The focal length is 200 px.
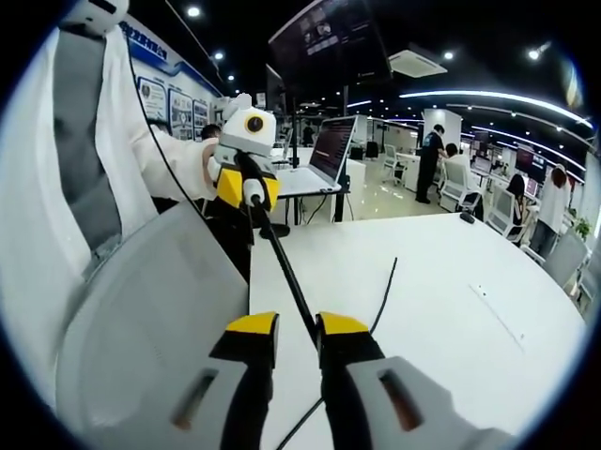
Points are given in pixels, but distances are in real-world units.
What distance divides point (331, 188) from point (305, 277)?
0.302m

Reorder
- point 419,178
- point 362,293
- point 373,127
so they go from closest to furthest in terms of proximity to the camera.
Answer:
point 362,293, point 419,178, point 373,127

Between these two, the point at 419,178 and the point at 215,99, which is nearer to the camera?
the point at 419,178

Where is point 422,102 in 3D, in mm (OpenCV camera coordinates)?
(3626, -3700, 4203)

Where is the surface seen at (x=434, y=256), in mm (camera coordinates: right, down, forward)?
(430, 97, 526)

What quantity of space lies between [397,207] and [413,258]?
2.706 metres

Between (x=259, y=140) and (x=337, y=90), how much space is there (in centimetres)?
51.3

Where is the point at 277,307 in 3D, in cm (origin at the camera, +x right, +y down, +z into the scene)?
(-4.8, 16.8, 38.5)

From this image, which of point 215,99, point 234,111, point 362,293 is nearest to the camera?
point 234,111

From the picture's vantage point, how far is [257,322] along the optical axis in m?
0.092

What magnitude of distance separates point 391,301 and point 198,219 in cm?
44.2

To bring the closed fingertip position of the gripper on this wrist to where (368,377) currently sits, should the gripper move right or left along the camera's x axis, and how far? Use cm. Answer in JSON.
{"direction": "right", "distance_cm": 1.9}

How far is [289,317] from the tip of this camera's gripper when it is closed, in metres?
0.264

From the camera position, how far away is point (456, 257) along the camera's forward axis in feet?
1.676

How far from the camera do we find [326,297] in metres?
0.410

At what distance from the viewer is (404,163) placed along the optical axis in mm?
3929

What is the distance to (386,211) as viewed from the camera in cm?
277.3

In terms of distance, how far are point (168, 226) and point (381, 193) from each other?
12.389 feet

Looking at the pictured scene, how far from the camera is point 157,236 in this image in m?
0.237

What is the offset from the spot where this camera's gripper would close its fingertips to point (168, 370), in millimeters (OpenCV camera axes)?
(-170, 120, 29)

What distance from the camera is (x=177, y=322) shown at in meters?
0.214

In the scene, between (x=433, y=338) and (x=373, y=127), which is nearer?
(x=433, y=338)

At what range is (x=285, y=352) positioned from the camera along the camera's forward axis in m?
0.287

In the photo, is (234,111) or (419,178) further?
(419,178)

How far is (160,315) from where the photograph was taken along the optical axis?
191 mm

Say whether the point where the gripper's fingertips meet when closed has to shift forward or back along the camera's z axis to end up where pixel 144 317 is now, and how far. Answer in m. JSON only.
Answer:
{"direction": "forward", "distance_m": 0.039}

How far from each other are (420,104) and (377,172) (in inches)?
109.03
